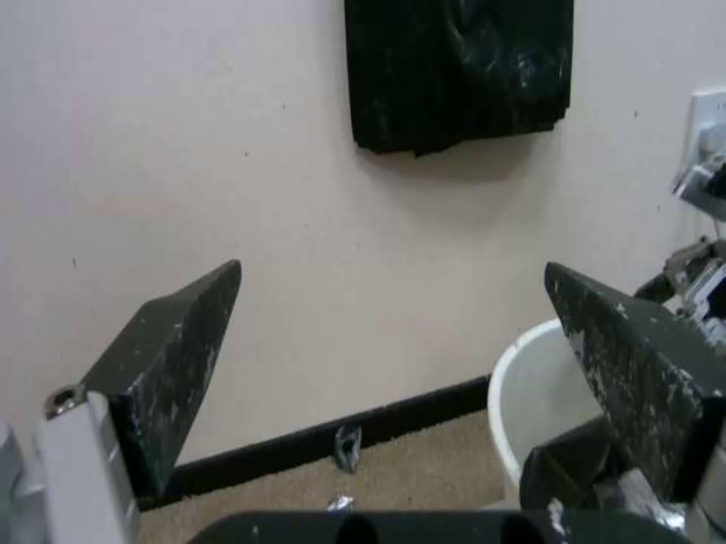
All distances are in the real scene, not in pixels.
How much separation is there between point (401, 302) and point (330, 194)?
0.608ft

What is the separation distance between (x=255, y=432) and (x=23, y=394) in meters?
0.349

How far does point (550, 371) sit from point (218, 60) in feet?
1.602

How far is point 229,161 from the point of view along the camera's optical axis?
0.518m

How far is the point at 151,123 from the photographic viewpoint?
48.7 centimetres

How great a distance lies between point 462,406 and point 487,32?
48.4 cm

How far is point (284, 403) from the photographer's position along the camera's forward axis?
2.128 ft

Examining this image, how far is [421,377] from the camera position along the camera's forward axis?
685 millimetres

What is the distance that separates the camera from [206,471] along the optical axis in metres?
0.652

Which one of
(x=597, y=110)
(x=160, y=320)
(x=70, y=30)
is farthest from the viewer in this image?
(x=597, y=110)

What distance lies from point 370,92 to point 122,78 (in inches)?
12.50

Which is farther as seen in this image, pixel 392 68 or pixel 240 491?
pixel 240 491

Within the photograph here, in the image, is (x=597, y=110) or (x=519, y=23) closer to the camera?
(x=519, y=23)

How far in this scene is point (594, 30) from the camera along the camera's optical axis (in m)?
0.552

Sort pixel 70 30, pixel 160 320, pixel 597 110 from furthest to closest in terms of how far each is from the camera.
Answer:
1. pixel 597 110
2. pixel 70 30
3. pixel 160 320

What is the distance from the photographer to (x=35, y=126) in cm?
46.5

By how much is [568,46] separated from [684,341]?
53.7 cm

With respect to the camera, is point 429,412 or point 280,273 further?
point 429,412

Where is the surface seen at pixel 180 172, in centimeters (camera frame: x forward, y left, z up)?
(51.1, 25.4, 10.7)

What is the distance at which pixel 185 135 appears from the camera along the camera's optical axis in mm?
499

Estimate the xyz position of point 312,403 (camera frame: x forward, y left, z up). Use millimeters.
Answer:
(659, 90, -170)

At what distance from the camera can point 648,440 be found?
0.081 m

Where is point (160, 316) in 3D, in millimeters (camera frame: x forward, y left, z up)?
(87, 48, -7)
